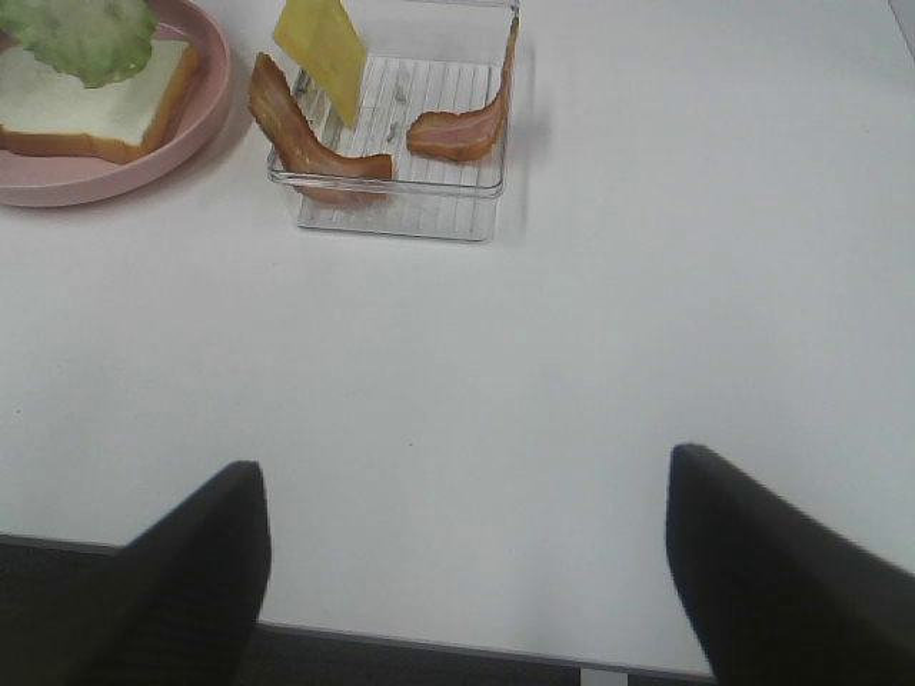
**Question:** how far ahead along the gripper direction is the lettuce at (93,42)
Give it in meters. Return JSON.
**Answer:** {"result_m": 0.368}

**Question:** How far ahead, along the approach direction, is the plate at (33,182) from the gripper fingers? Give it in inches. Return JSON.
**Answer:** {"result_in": 13.7}

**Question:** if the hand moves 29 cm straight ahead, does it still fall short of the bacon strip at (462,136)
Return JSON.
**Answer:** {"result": true}

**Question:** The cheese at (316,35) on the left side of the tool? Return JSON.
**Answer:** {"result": true}

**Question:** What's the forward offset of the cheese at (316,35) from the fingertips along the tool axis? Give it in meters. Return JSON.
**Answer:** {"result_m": 0.386}

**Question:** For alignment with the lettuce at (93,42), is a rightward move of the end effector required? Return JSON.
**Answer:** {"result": false}

